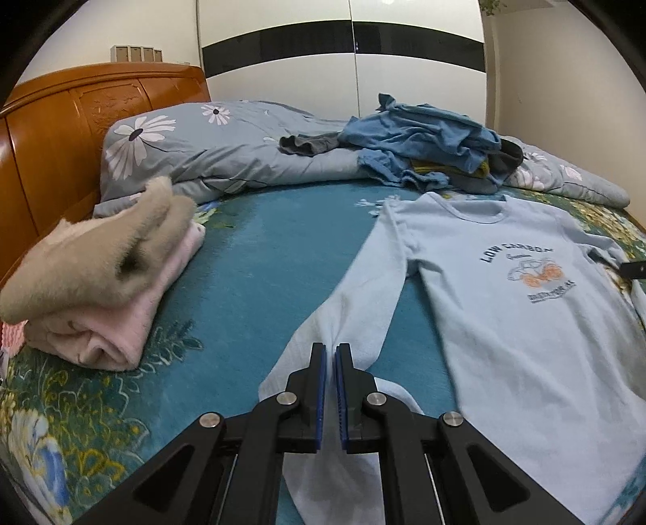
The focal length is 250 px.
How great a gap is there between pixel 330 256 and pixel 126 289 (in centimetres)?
21.5

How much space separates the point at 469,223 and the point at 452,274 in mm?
142

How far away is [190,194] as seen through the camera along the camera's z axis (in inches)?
17.88

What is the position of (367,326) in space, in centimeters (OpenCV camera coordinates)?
(2.7, 2.8, 16.0)

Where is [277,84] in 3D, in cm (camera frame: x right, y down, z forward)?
(-33.4, -135.0, 124.8)

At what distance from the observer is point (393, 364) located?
168 mm

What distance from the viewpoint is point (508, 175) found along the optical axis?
0.425 meters

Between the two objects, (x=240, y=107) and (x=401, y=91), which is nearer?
(x=240, y=107)

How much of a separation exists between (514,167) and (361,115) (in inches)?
53.81

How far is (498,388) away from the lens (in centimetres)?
13.2

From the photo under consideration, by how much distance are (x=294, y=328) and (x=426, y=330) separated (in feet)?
0.357

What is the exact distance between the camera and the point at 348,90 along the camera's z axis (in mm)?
1297

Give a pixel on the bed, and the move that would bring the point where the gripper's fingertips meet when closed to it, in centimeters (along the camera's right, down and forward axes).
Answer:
[250, 258], offset (-9.3, -6.6, 16.2)

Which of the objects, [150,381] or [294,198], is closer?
[150,381]

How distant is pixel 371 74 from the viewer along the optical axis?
1.209 meters

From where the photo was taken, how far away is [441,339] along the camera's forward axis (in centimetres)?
17.5

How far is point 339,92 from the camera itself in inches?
51.41

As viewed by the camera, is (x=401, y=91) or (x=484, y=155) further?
(x=401, y=91)
